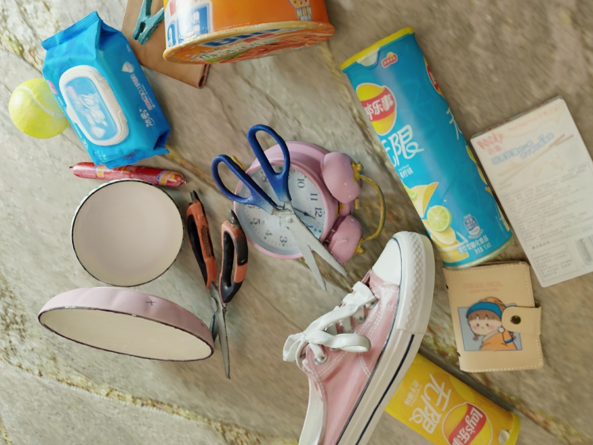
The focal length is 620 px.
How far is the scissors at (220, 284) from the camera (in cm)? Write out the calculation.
Edge pixels: (189, 203), (229, 378)
Actual span across the line of sight: about 19.5 cm
Span in pixels = sqrt((229 - 189)^2 + (378 - 203)^2) = 180 px
Distance = focal length * actual span / span in pixels = 620 * 19.5 / 180 = 67.2 cm
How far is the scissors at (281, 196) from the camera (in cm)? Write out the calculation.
Edge pixels: (215, 156), (326, 289)
Actual span across the line of sight: about 16.3 cm
Span in pixels = sqrt((326 - 215)^2 + (289 - 156)^2) = 173 px
Distance = focal length * actual span / span in pixels = 620 * 16.3 / 173 = 58.4 cm
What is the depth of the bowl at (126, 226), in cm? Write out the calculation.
Edge pixels: (71, 232), (183, 232)
Actual span across the line of sight: about 12.3 cm
Span in pixels = 183 - 71 = 112 px
Distance = focal length * actual span / span in pixels = 620 * 12.3 / 112 = 68.1 cm
